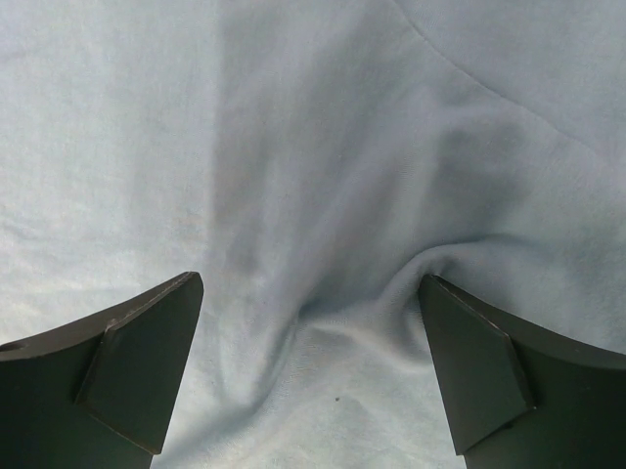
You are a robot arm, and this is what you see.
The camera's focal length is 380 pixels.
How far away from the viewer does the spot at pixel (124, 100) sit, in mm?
about 161mm
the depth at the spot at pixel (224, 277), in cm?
about 17.1cm
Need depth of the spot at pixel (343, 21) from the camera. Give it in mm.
about 135mm
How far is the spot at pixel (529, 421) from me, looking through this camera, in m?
about 0.073m
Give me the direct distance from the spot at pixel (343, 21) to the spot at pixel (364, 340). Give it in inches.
about 4.9in
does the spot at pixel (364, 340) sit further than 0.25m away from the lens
no
